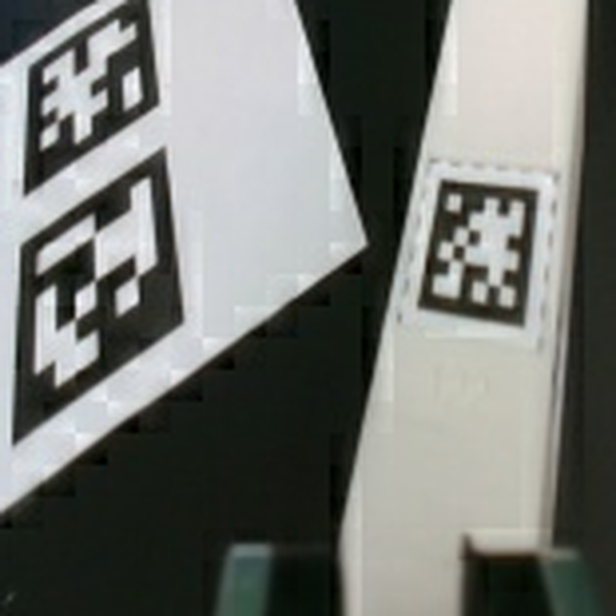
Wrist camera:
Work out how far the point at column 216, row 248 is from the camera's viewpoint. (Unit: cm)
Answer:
18.3
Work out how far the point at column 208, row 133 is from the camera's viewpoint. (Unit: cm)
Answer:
20.5
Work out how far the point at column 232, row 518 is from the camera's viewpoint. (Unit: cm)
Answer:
14.5
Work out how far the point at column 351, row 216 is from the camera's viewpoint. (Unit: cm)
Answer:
17.3
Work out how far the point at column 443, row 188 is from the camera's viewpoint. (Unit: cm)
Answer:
13.3
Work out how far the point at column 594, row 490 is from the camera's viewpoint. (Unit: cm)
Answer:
12.4
